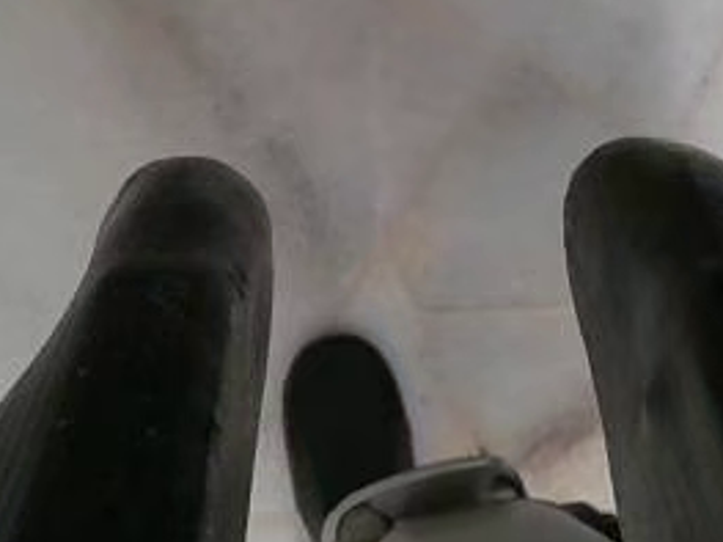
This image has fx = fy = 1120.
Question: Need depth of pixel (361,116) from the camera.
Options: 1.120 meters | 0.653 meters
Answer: 0.653 meters

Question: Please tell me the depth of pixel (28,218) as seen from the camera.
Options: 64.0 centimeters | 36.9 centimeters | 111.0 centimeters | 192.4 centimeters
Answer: 64.0 centimeters

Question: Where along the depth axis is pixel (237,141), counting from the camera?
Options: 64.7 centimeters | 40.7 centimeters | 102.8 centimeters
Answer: 64.7 centimeters

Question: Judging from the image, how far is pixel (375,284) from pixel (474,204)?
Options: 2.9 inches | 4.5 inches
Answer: 2.9 inches

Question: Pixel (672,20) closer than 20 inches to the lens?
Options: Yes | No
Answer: No

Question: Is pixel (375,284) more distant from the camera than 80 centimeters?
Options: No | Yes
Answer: No

